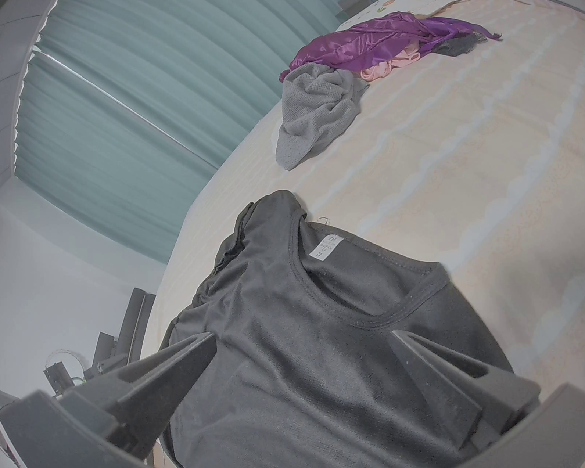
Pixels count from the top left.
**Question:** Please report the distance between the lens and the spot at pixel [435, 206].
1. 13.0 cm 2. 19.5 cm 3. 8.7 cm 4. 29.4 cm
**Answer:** 1. 13.0 cm

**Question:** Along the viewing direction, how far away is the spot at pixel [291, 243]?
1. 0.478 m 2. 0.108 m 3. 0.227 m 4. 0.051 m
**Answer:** 3. 0.227 m

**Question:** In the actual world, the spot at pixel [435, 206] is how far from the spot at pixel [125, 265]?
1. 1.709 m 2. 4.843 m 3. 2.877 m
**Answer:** 3. 2.877 m

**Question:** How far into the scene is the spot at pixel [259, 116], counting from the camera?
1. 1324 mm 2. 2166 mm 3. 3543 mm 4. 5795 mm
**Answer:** 1. 1324 mm

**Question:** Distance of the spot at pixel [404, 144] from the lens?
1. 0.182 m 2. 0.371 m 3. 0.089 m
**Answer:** 1. 0.182 m

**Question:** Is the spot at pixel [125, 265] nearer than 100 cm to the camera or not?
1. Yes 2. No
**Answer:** 2. No

